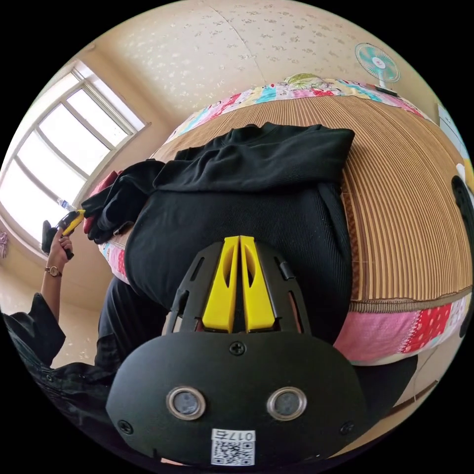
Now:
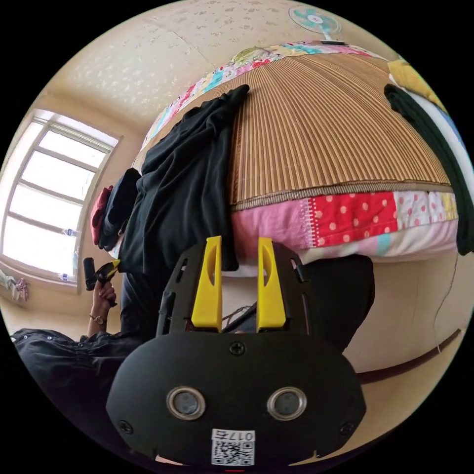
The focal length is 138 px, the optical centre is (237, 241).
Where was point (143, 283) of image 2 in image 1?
[135, 313]
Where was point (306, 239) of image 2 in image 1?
[399, 346]
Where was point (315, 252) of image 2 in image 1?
[397, 356]
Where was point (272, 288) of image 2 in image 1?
moved
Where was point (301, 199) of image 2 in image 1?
[413, 311]
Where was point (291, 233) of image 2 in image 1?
[392, 342]
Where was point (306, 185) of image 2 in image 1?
[419, 296]
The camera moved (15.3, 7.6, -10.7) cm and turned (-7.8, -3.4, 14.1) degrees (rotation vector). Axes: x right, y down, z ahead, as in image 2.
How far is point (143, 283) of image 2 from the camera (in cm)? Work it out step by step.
Same point in image 1: (135, 313)
Lens distortion: too large to triangulate
Depth by eye ≈ 50.0 cm
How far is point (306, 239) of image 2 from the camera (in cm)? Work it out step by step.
Same point in image 1: (399, 346)
Lens distortion: too large to triangulate
Depth by eye ≈ 16.7 cm
